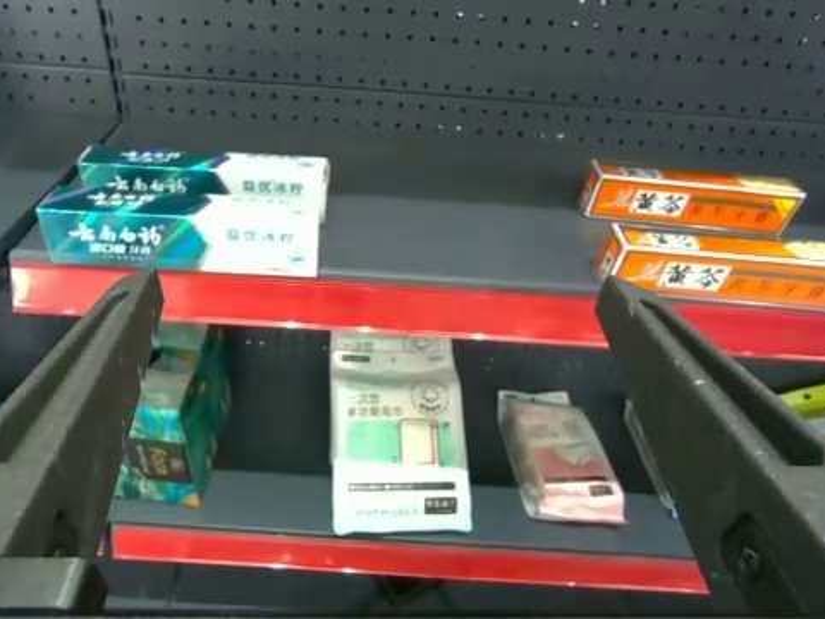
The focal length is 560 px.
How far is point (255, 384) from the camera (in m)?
0.872
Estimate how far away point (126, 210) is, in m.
0.409
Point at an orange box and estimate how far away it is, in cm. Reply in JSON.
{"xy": [738, 269], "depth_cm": 43.1}
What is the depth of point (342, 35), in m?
0.602
